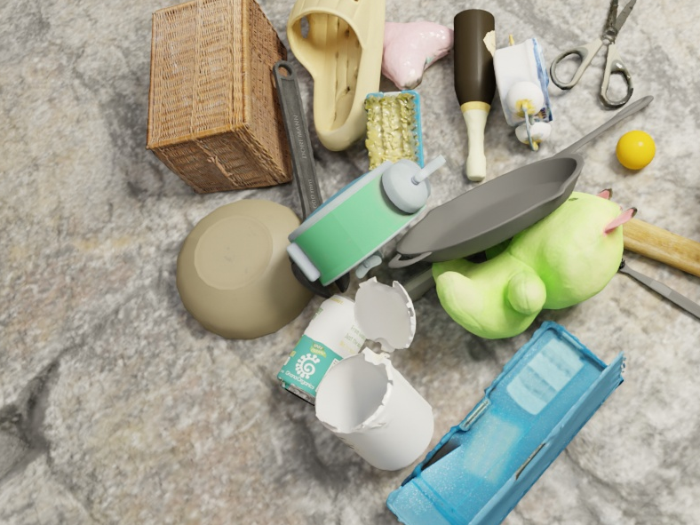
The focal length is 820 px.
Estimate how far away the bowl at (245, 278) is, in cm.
83.2
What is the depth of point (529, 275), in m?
0.708
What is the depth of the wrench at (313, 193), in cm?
84.8
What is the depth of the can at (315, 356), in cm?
78.2
